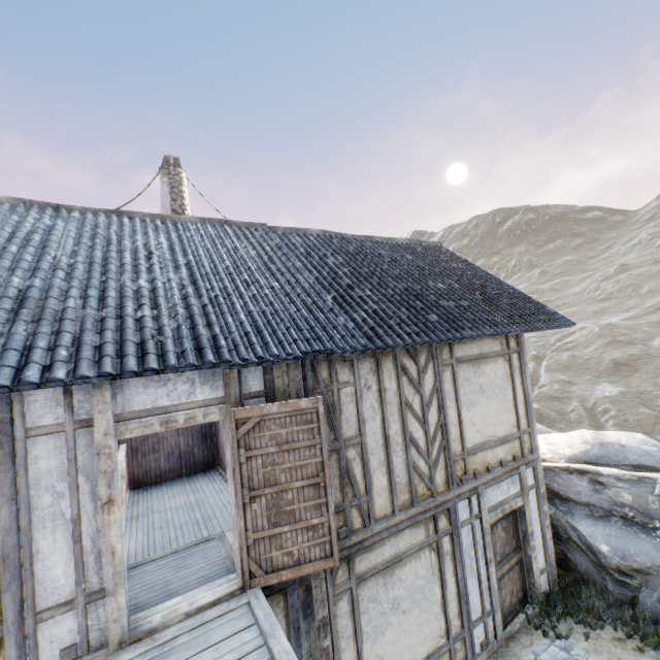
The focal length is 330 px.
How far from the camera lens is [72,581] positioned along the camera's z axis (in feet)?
11.0

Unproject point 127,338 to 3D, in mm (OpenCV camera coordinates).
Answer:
(-2172, 94, 3537)

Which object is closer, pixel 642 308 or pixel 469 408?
pixel 469 408

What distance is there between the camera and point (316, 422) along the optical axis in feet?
14.4

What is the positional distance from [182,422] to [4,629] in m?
2.26

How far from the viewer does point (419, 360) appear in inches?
232

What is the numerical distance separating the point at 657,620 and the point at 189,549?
8852 millimetres

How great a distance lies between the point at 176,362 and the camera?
3.49 meters

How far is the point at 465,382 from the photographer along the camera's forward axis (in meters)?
6.49

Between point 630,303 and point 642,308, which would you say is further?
point 630,303

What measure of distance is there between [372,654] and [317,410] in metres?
3.88

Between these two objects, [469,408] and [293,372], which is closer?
[293,372]

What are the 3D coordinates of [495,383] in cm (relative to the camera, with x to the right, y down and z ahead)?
(348, 112, 694)

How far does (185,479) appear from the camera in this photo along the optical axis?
27.7ft

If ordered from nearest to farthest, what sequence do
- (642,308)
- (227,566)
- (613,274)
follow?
(227,566) → (642,308) → (613,274)

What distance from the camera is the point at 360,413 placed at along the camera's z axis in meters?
5.18

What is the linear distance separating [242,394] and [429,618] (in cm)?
499

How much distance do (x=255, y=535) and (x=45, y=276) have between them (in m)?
4.19

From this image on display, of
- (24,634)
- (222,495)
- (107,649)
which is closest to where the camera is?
(24,634)

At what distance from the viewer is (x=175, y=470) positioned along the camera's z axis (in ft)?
28.0

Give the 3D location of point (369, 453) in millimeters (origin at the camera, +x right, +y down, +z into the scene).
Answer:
(630, 1956, 5238)

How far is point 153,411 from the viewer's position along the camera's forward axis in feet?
12.5

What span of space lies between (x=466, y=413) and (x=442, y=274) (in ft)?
11.6
